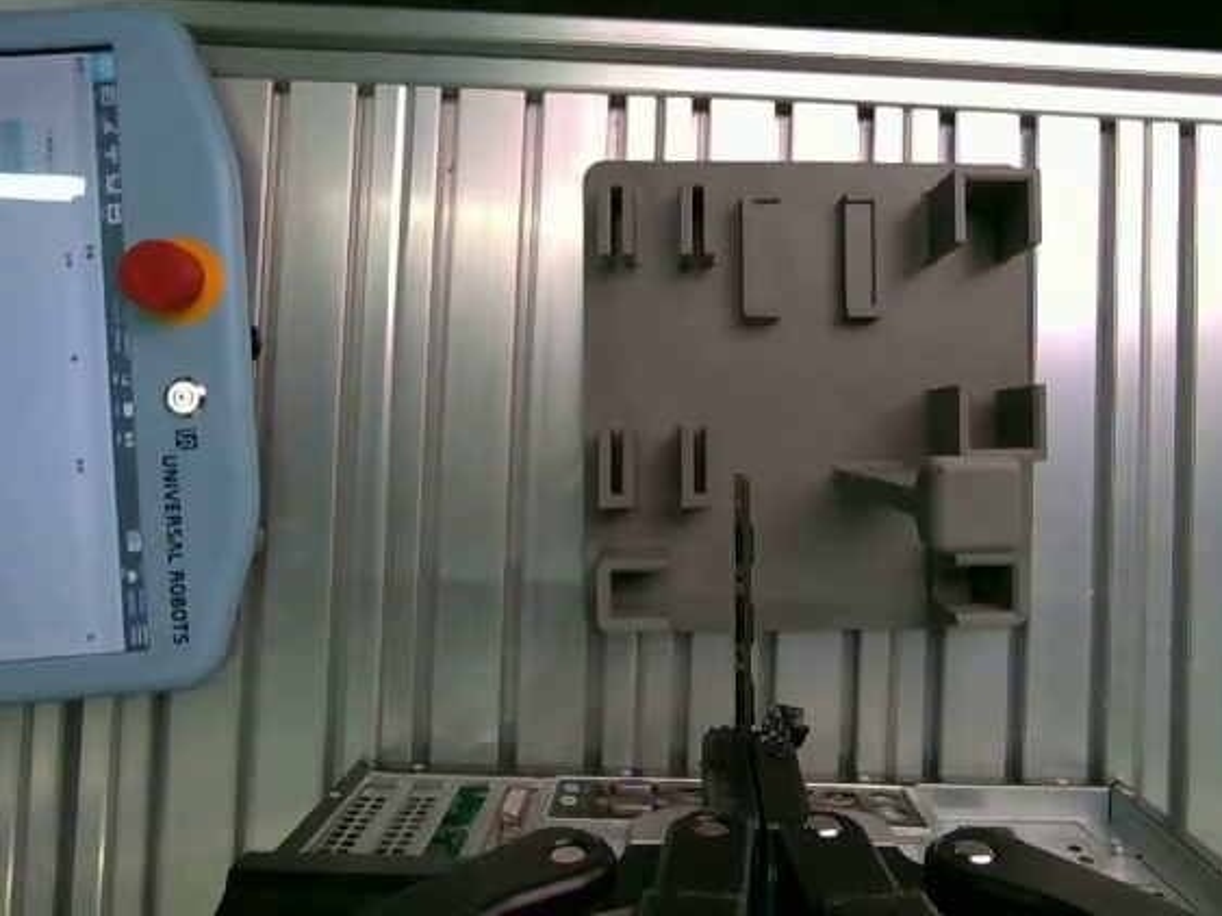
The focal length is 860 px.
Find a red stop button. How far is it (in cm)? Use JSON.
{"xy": [161, 276], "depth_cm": 34.1}
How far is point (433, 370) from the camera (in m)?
0.398
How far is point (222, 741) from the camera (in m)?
0.390
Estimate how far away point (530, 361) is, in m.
0.399
